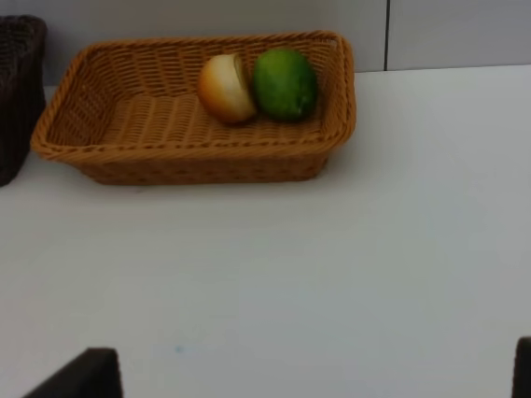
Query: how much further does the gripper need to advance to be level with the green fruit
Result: approximately 43.6 cm
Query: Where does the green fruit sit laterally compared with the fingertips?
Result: left 1.4 cm
